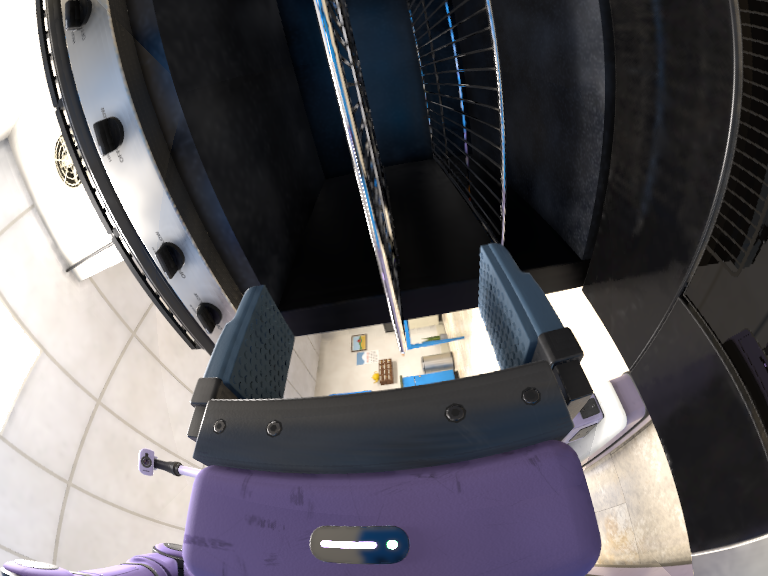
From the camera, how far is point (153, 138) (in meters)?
0.212

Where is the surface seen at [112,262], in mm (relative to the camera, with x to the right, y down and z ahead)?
(-1463, -137, 1076)

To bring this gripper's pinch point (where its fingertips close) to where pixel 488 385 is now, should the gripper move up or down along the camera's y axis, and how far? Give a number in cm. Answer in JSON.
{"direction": "down", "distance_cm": 1.8}

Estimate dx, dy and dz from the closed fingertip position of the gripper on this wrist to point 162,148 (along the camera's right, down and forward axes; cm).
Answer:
(-24.1, -15.8, 9.7)

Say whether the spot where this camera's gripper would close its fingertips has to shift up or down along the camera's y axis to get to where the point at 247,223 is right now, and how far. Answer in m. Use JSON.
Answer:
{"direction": "up", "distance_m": 0.092}

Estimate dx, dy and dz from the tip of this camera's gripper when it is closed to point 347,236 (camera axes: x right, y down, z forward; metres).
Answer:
(-0.066, -0.102, 0.411)

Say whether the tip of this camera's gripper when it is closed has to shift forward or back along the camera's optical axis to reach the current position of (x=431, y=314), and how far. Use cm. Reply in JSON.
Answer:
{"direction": "forward", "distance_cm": 29.5}

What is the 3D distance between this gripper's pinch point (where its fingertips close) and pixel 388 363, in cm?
514.9

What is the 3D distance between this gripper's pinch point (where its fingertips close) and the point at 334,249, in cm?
40.0

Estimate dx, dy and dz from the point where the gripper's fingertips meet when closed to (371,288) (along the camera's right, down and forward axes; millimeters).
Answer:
(-14, -3, 281)

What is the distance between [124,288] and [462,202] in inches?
91.22

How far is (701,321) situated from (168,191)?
561 millimetres

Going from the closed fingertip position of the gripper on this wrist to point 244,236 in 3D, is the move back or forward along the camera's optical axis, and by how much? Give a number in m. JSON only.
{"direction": "forward", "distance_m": 0.217}

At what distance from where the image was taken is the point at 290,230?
0.518 m

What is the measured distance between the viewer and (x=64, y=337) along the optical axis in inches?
37.91

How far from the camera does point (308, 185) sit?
0.670 meters

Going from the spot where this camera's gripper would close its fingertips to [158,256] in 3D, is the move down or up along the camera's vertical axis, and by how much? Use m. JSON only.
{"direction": "up", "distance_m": 0.040}

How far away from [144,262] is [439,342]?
321.5 centimetres

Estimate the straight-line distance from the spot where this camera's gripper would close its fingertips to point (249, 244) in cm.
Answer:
29.5

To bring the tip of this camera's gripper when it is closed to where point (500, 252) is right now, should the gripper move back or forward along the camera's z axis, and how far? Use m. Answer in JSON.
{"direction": "back", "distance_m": 0.024}
